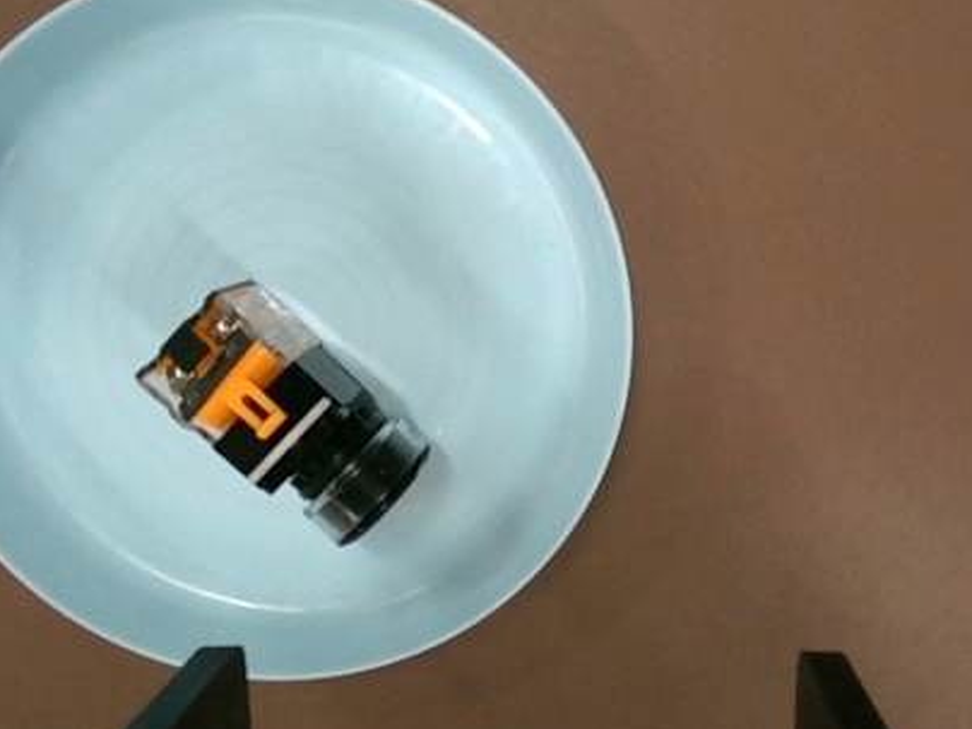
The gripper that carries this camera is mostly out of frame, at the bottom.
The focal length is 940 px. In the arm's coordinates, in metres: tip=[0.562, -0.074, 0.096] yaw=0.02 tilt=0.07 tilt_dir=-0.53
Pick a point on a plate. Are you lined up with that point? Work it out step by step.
Plate: pixel (70, 150)
Going straight down, the gripper lands at: (522, 540)
Error right in the picture: about -0.114 m
Error up in the picture: about 0.106 m
Picture right, in the arm's axes = (cos(yaw), sin(yaw)) = (cos(0.02), sin(0.02)) = (1.000, 0.020)
Picture up, in the arm's axes = (-sin(yaw), cos(yaw)) = (-0.020, 1.000)
Move = error right * picture right + error up * picture up = -0.114 * (1.000, 0.020) + 0.106 * (-0.020, 1.000) = (-0.116, 0.104) m
New position = tip + move = (0.562, -0.074) + (-0.116, 0.104) = (0.446, 0.030) m
Distance to move = sqrt((-0.116)^2 + 0.104^2) = 0.156 m
Lined up (within 0.02 m)? 0.156 >= 0.02, so no
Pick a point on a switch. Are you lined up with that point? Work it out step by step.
Switch: pixel (273, 407)
Going straight down, the gripper lands at: (522, 540)
Error right in the picture: about -0.058 m
Error up in the picture: about 0.043 m
Picture right, in the arm's axes = (cos(yaw), sin(yaw)) = (cos(0.02), sin(0.02)) = (1.000, 0.020)
Picture up, in the arm's axes = (-sin(yaw), cos(yaw)) = (-0.020, 1.000)
Move = error right * picture right + error up * picture up = -0.058 * (1.000, 0.020) + 0.043 * (-0.020, 1.000) = (-0.059, 0.042) m
New position = tip + move = (0.562, -0.074) + (-0.059, 0.042) = (0.503, -0.032) m
Distance to move = sqrt((-0.059)^2 + 0.042^2) = 0.072 m
Lined up (within 0.02 m)? 0.072 >= 0.02, so no
